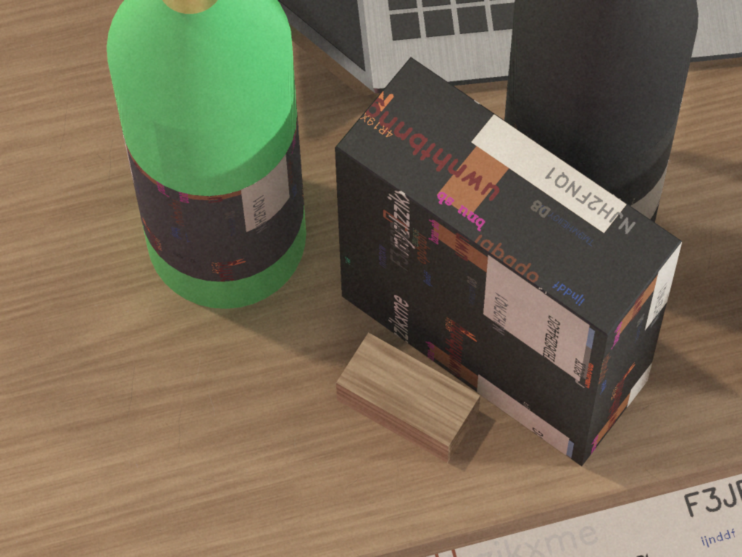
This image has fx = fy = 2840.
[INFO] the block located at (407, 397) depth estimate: 1.50 meters
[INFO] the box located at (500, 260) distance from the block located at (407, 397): 0.18 meters
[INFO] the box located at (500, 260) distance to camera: 1.34 meters
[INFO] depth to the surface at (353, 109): 1.59 meters
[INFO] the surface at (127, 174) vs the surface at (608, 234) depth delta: 0.23 meters
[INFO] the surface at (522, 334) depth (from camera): 1.40 meters
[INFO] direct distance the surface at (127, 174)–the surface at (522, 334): 0.29 meters
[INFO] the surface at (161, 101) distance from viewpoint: 1.32 meters
